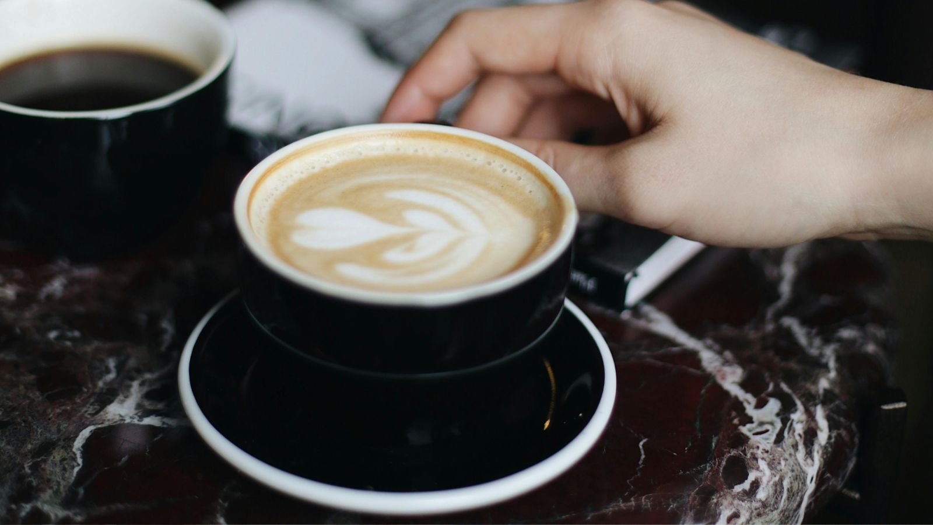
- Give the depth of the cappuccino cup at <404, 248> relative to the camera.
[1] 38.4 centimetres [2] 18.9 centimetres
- 1
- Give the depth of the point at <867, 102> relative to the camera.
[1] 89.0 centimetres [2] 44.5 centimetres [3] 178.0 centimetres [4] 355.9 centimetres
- 2
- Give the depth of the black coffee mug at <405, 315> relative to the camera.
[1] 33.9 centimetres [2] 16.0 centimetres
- 1
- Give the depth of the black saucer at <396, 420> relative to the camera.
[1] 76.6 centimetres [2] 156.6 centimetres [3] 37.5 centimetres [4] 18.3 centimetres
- 3
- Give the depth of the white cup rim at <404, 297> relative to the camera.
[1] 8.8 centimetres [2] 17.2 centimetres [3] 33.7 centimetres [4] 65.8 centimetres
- 3
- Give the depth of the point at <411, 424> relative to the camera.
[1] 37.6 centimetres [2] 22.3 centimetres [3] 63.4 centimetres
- 1
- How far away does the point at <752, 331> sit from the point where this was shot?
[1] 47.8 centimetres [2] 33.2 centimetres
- 1
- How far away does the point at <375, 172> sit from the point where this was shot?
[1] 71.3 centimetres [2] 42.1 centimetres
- 2
